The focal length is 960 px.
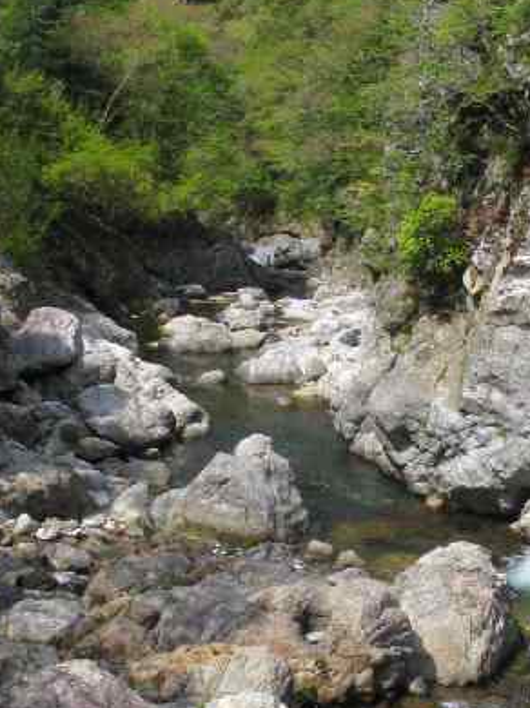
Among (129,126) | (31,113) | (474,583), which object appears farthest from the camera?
(129,126)

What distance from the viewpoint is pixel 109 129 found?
40501 mm

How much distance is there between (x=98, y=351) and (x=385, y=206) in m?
6.89

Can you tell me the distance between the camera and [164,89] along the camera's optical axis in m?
41.6

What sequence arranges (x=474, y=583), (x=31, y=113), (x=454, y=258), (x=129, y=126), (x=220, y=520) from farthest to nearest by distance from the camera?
(x=129, y=126), (x=31, y=113), (x=454, y=258), (x=220, y=520), (x=474, y=583)

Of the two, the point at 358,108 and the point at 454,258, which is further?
the point at 358,108

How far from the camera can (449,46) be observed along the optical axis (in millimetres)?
17301

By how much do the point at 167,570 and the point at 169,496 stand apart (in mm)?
2675

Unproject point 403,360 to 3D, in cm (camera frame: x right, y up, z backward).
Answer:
(256, -12, -1754)

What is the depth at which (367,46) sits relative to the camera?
1425 inches

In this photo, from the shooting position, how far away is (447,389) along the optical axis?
1615 cm

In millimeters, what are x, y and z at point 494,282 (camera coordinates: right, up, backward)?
(3865, 1206, -16039)

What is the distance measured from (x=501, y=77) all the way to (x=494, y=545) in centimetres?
781

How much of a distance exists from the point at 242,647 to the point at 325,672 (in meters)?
0.96

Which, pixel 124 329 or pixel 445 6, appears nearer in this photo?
pixel 445 6

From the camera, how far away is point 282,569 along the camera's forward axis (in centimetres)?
1223

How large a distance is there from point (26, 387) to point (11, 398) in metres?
0.39

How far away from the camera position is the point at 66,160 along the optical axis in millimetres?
31285

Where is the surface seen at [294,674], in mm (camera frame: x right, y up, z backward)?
(298, -3265, -9518)

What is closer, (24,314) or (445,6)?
(445,6)

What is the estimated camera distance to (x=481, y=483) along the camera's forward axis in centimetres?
1507

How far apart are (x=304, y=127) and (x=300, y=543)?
27099 mm

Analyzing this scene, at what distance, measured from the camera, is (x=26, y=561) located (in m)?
12.9
